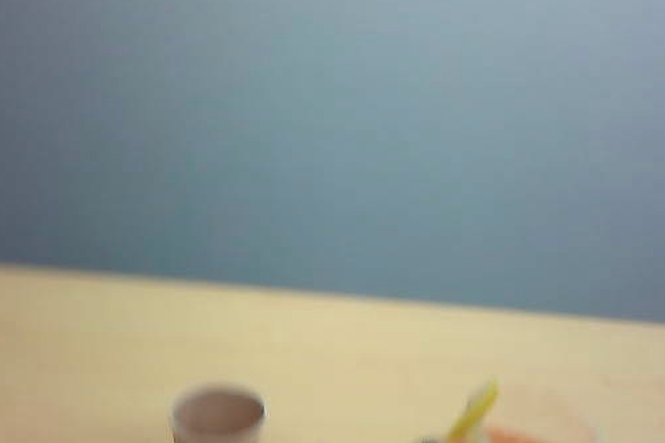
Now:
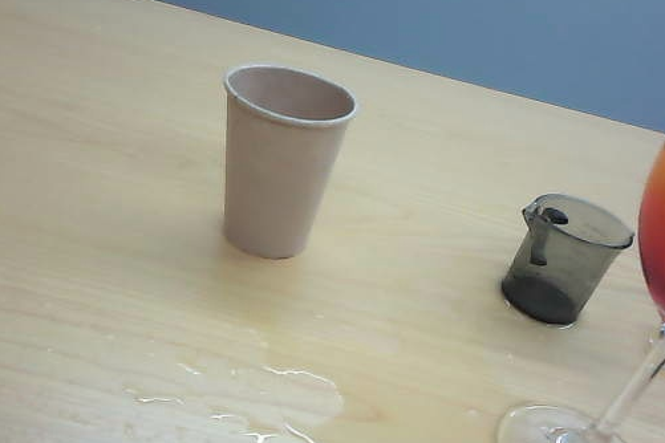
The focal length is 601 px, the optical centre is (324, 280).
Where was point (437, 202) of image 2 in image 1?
[351, 435]
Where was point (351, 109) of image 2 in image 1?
[262, 412]
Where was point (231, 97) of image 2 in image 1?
[175, 429]
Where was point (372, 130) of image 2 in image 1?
[297, 371]
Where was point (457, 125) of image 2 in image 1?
[366, 347]
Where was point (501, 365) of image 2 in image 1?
out of view
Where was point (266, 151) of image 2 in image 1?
out of view
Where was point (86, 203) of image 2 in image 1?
out of view
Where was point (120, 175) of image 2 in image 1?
out of view
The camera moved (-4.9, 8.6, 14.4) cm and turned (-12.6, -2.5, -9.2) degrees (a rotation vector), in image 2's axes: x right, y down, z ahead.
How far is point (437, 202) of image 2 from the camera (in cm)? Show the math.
Same point in image 1: (351, 435)
Lens distortion: small
With the camera's turn undone = (351, 435) rotated by (12.6, 2.5, 9.2) degrees = (362, 305)
Disparity in y = 305 - 202 = 103 px
Pixels from centre = 305 - 280 = 25 px
Depth = (focal length * move down - pixels from centre * move ahead) / disparity = (601 * 8.6 - 25 * 14.4) / 103 = (5168.6 - 360) / 103 = 4808.6 / 103 = 46.7 cm
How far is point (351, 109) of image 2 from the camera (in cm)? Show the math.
Same point in image 1: (262, 412)
Lens distortion: small
With the camera's turn undone = (262, 412) rotated by (12.6, 2.5, 9.2) degrees = (280, 269)
Disparity in y = 269 - 109 = 160 px
Pixels from centre = 269 - 280 = -11 px
Depth = (focal length * move down - pixels from centre * move ahead) / disparity = (601 * 8.6 - (-11) * 14.4) / 160 = (5168.6 - (-158.4)) / 160 = 5327 / 160 = 33.3 cm
